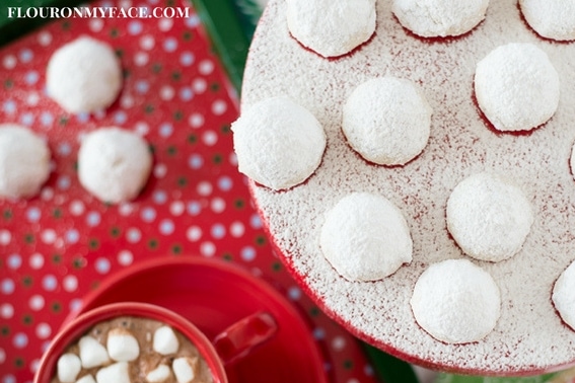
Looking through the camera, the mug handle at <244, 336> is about 0.52 m away.
